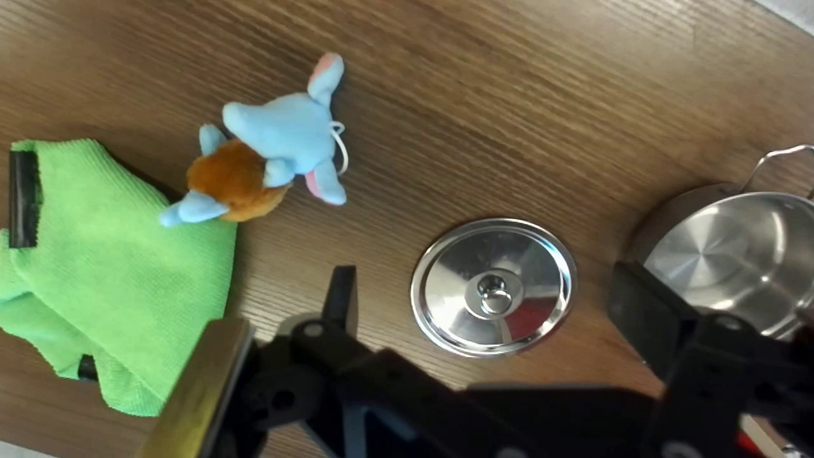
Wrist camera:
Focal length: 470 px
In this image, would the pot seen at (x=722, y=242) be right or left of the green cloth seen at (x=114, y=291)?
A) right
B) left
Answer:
A
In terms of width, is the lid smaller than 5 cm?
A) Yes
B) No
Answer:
B
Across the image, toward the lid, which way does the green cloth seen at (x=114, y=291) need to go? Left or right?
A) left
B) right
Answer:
B
